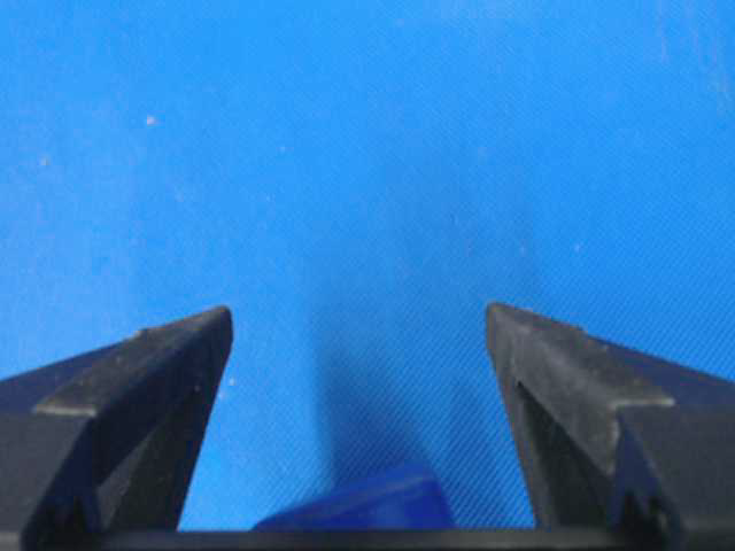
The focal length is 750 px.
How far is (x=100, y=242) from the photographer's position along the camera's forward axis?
8.09 inches

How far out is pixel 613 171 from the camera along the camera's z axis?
0.193 metres

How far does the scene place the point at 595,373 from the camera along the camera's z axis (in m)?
0.106

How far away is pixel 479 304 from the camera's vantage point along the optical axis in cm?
18.9

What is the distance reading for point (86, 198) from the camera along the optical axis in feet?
0.684

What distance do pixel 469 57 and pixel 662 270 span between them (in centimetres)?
7.6

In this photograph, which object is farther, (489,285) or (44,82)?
(44,82)

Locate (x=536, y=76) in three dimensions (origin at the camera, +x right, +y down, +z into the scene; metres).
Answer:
(0.046, -0.056, 0.200)

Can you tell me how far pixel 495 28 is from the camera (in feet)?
0.667

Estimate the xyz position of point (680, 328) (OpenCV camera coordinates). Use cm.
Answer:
(7.8, 1.1, 18.3)

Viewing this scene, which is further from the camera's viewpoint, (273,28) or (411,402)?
(273,28)

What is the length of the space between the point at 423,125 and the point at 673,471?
0.136 metres

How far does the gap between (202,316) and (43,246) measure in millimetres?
85

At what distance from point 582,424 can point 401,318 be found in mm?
91

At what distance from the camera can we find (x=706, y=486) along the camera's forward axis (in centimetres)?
7.8

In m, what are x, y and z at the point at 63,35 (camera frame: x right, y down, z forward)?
(-0.087, -0.073, 0.218)

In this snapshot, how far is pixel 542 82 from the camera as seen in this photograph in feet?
0.653

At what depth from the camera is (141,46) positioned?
0.215 m

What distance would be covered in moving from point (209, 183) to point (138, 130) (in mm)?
27

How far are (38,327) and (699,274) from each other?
173mm
